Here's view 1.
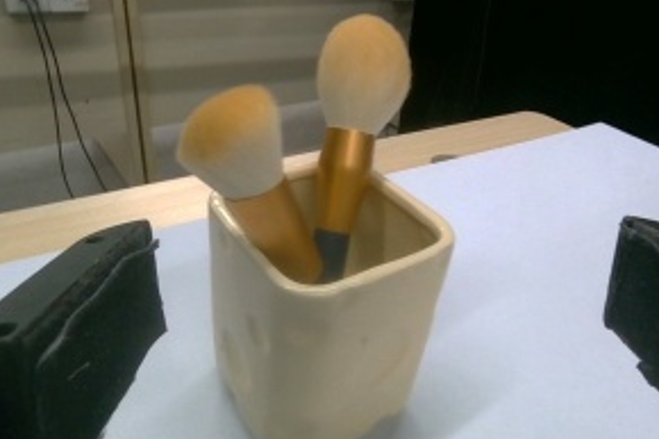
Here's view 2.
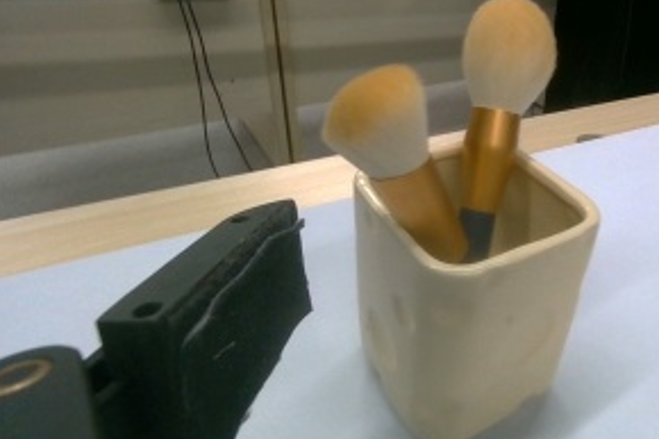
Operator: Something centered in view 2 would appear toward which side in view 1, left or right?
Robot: left
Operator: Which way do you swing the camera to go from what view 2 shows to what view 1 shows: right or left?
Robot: right
